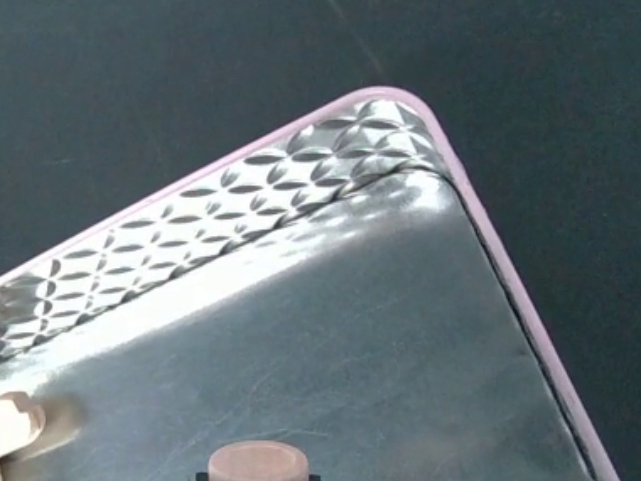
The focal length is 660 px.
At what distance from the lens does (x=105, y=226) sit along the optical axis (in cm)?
14.7

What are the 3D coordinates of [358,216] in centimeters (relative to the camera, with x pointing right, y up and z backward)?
(1.0, 0.6, -17.7)

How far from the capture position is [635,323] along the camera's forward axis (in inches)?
6.09

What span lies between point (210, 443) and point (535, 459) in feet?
0.266

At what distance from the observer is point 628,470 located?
147 millimetres

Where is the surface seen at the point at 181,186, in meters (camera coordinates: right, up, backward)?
(-0.031, 0.012, -0.144)

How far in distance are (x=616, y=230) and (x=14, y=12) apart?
21.6cm

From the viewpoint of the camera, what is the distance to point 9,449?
0.174 m

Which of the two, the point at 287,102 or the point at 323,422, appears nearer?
the point at 323,422

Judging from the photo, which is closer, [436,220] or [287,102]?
[436,220]

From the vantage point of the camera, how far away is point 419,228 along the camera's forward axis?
0.172 m

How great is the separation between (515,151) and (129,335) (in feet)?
0.381

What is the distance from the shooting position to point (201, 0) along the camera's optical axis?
21.6 centimetres

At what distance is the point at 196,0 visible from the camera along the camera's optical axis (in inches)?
8.52

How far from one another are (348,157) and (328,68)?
4.8 cm

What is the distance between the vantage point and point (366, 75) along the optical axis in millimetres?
191

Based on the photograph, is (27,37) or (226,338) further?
(27,37)

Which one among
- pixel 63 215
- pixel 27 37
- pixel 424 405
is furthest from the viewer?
pixel 27 37

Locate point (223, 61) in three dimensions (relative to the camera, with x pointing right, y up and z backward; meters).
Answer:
(-0.030, 0.055, -0.207)

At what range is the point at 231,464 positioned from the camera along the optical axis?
87mm

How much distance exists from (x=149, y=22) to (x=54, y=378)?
0.120 m

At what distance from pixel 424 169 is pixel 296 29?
0.063m

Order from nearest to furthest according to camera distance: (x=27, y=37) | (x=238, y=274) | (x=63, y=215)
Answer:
(x=238, y=274) < (x=63, y=215) < (x=27, y=37)
